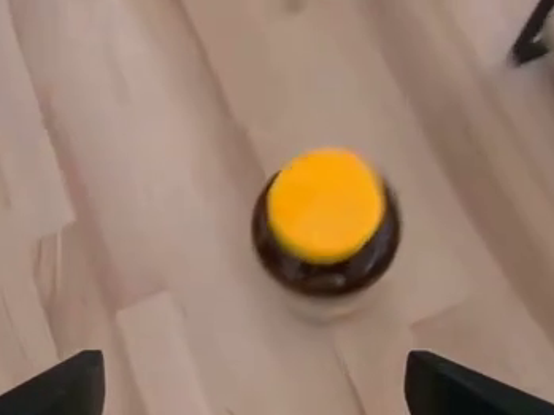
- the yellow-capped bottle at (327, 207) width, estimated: 7 cm
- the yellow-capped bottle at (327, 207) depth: 21 cm
